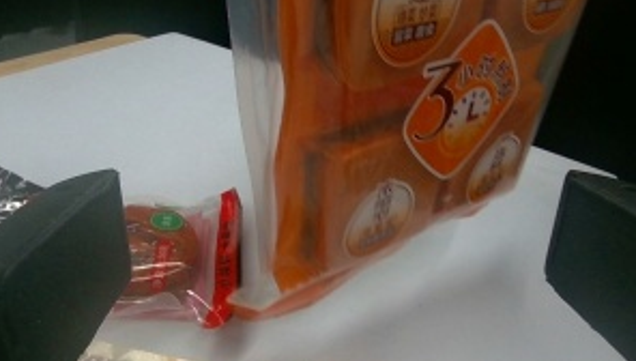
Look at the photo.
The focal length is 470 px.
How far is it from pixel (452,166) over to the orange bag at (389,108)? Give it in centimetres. The distance is about 5.0 cm.
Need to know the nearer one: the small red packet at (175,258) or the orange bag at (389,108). The orange bag.
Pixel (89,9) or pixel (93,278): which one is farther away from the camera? Pixel (89,9), by depth.
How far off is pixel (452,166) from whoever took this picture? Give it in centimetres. Roughly 20.0 cm.
